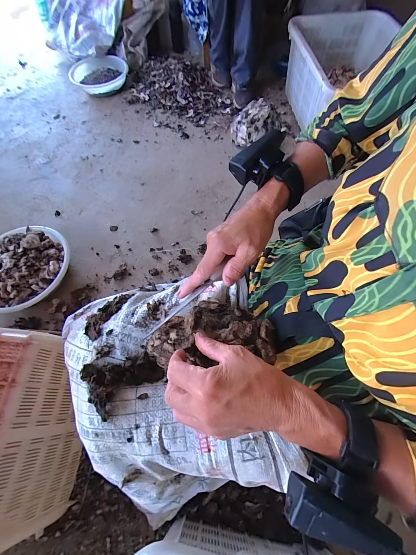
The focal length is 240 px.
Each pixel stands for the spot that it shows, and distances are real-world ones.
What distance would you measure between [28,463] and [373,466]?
572 mm

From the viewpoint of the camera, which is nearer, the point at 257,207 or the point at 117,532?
the point at 257,207

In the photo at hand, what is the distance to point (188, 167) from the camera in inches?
42.75

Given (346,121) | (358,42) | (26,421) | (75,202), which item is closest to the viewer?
(346,121)

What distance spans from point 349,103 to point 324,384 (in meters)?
0.313

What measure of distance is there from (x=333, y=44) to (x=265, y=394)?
1.692 m

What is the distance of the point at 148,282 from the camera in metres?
0.837

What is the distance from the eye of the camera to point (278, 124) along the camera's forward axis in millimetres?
1018

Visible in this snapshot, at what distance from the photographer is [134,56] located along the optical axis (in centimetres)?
141.4

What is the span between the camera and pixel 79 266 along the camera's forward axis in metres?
0.868

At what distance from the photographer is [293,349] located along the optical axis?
10.82 inches

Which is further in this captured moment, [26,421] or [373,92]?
[26,421]

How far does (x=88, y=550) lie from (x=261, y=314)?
688 millimetres

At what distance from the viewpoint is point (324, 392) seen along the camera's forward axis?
25.4 cm

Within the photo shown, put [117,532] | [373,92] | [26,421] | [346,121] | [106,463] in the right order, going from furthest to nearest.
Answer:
[117,532] → [26,421] → [106,463] → [346,121] → [373,92]

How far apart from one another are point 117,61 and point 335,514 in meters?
1.939

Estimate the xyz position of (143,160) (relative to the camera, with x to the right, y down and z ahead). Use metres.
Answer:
(-0.295, -0.533, 1.104)

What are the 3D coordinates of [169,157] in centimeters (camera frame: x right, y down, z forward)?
(-17.8, -55.1, 111.1)

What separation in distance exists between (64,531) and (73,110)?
1.695 meters

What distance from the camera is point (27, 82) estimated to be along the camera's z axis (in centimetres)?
144.2

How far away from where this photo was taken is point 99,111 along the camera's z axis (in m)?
1.290

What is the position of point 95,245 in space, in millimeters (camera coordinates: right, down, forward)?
(-421, -119, 905)

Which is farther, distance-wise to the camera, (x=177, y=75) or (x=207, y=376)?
(x=177, y=75)
